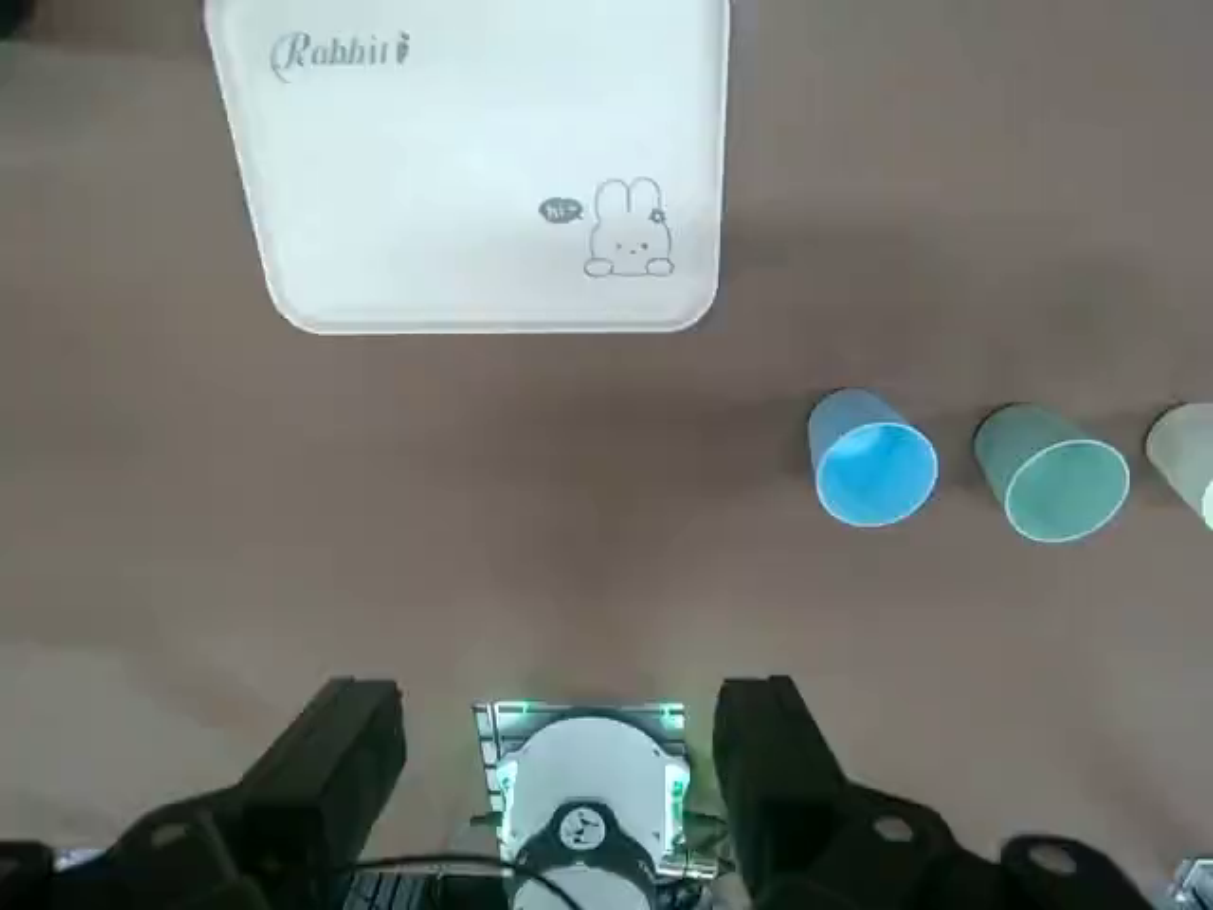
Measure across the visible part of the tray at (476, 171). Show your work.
Physical size ≈ 31.3 cm
Opposite edges: (239, 167), (723, 167)
Apparent size = 723 − 239 = 484 px
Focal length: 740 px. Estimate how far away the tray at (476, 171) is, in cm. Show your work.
Distance from the camera = focal length × physical size / apparent size = 740 × 31.3 / 484 = 47.9 cm
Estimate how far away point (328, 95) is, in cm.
45.2
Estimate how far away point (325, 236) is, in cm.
49.2
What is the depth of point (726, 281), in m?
0.497
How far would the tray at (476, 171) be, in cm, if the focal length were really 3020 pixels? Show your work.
Distance from the camera = focal length × physical size / apparent size = 3020 × 31.3 / 484 = 195.3 cm
